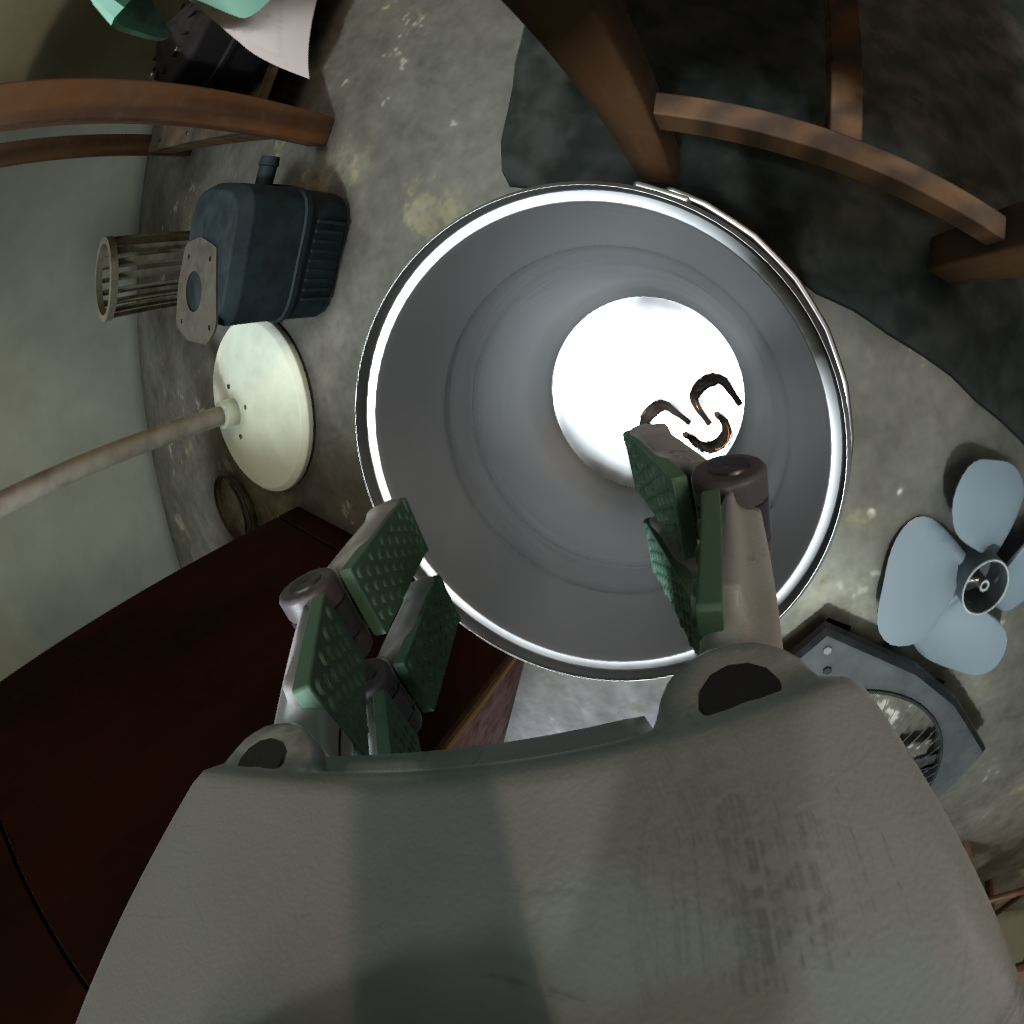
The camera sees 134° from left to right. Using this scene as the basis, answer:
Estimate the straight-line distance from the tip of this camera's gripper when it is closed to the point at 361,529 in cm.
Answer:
5.1

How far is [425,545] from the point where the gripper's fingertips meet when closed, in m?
0.04

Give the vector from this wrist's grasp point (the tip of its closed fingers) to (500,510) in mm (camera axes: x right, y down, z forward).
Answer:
(-16, -14, 236)

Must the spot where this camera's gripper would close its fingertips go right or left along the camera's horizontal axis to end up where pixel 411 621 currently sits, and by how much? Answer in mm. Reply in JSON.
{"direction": "left", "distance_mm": 36}

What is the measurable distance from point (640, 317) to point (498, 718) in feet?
1.93

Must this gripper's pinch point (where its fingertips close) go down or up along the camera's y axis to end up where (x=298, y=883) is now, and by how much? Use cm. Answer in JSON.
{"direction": "down", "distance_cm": 2.0}

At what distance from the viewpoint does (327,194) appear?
17.83 inches

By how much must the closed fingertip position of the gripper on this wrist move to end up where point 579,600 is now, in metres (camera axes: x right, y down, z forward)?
(0.044, 0.053, 0.189)

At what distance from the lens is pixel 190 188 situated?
61.3 cm

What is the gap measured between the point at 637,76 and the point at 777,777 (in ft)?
0.98

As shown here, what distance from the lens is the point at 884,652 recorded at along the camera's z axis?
0.35 metres

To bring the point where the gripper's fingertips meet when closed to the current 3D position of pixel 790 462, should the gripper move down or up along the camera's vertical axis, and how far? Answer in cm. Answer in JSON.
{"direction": "up", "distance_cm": 4.2}

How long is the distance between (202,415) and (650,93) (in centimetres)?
78.4

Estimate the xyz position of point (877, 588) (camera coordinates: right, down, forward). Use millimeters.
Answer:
(415, 87, 369)

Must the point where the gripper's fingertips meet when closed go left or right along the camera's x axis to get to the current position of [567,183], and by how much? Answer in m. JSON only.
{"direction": "right", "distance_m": 0.018}

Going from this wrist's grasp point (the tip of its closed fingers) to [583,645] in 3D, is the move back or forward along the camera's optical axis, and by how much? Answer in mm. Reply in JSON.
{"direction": "forward", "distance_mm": 152}

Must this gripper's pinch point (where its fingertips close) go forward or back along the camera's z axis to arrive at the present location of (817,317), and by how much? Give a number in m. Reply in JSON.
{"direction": "forward", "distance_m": 0.020}

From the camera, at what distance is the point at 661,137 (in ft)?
0.75

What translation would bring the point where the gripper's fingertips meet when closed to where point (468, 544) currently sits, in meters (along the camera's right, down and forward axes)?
(-0.039, 0.012, 0.200)

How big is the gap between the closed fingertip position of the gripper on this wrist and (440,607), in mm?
38
